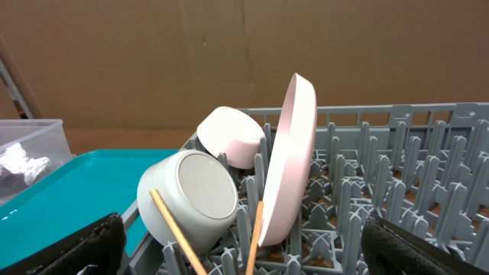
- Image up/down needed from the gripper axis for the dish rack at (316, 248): down
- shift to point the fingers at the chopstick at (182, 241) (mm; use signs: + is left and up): [+52, -100]
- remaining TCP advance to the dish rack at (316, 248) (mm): 130
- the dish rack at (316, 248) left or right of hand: right
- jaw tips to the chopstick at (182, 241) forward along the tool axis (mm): 85
